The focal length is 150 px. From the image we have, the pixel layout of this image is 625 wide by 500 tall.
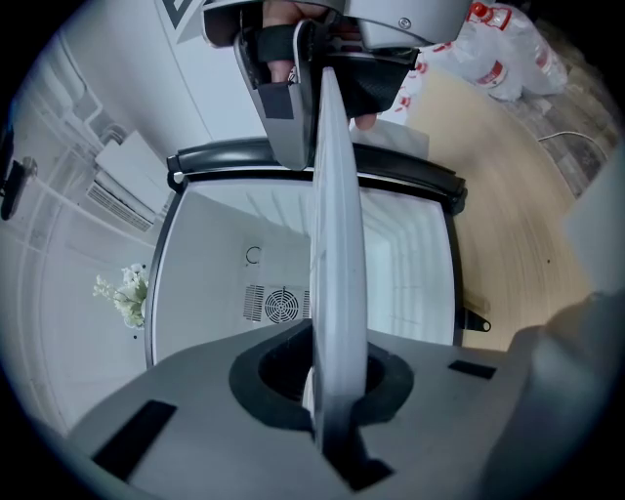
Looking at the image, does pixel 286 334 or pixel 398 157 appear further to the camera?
pixel 398 157

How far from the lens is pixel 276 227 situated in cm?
31.0

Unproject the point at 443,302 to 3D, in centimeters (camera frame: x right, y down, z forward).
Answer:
(18.5, 8.0, 16.4)

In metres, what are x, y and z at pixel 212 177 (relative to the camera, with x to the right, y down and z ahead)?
(-0.156, -0.107, 0.189)

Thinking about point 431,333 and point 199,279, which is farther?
point 199,279

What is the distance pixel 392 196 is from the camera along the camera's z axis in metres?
0.19

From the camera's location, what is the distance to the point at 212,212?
0.24m

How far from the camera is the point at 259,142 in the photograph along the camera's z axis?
0.519 feet

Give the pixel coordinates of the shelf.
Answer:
(337, 245)

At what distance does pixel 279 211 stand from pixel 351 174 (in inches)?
7.76

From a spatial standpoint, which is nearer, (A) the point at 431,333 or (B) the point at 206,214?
(A) the point at 431,333

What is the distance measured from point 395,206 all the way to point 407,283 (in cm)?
14.1

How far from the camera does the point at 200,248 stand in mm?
228

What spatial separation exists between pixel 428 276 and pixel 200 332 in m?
0.41

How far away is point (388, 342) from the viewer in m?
0.07

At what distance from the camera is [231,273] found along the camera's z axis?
12.99 inches

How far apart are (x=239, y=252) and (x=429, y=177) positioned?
1.393 feet

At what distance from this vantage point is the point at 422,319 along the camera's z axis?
0.19 m
